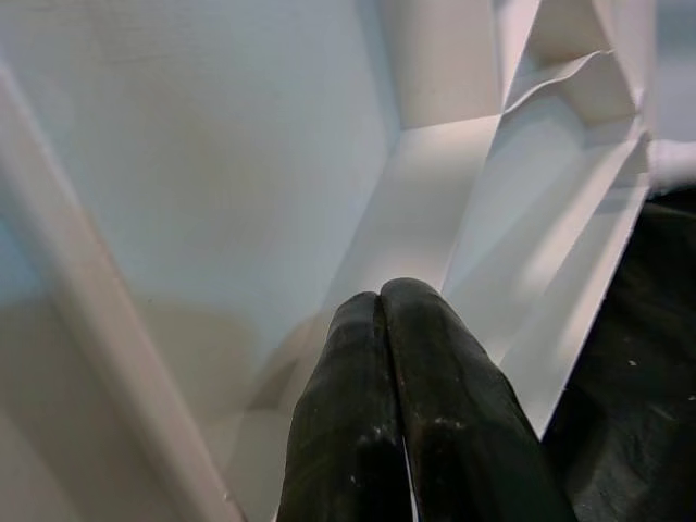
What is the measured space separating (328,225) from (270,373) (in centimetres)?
4.4

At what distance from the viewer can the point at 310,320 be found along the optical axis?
0.392ft

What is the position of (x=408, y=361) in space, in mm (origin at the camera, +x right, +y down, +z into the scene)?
(9, 16, 66)

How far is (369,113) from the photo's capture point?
14.2 cm

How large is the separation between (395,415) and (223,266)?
0.055 m

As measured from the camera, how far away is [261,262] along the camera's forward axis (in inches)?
4.24

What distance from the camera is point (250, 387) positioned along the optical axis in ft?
0.344

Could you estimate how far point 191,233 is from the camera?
3.65 inches

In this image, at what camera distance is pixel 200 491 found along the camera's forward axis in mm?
75

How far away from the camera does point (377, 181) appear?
147 mm

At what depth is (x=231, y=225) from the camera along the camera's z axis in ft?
0.328

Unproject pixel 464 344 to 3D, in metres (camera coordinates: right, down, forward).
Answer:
(0.018, 0.014, 0.069)

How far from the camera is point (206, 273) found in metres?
0.096

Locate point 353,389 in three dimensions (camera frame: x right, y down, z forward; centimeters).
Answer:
(0.1, 1.9, 6.2)
